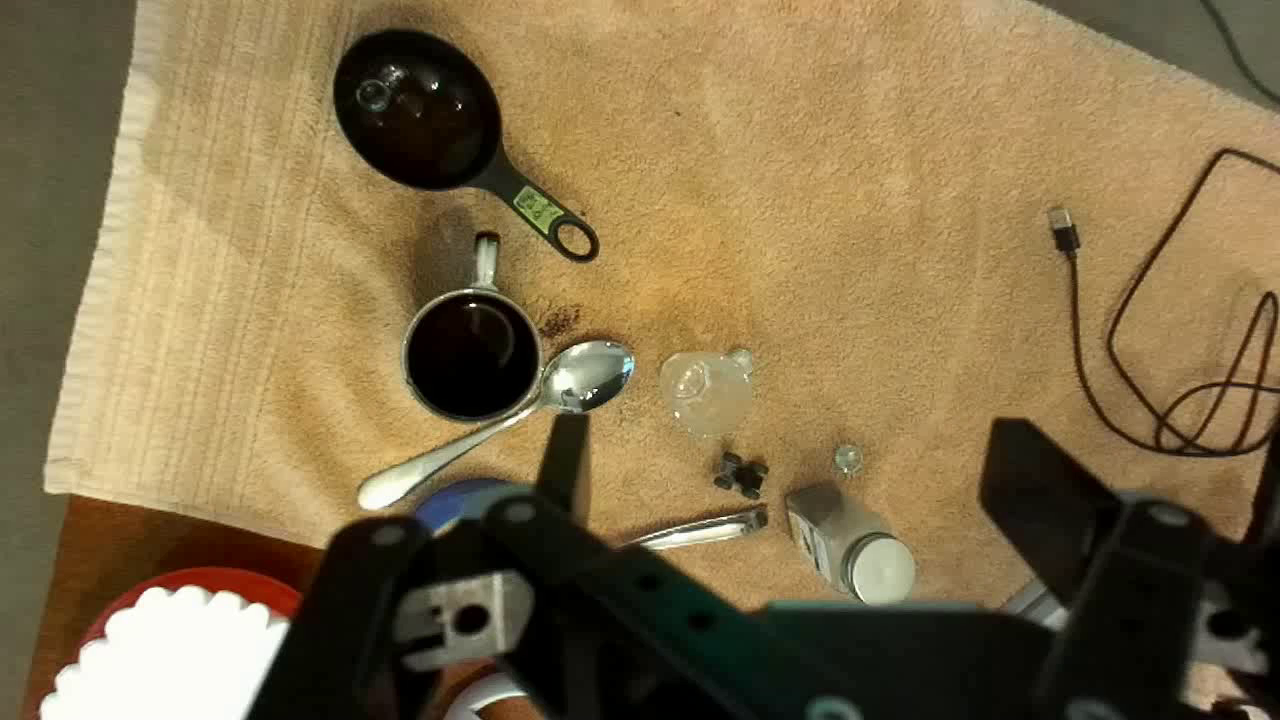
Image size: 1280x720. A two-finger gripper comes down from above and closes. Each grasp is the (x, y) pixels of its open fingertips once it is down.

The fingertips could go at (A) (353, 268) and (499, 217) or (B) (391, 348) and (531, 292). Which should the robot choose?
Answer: B

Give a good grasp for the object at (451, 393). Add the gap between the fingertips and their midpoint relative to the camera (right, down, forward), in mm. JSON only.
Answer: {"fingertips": [[391, 361], [542, 301]], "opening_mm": 90, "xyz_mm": [-101, -18, 414]}

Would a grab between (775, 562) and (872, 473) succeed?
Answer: No

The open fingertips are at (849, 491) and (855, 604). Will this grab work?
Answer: Yes

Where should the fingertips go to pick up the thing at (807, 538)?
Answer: [[797, 591], [917, 521]]

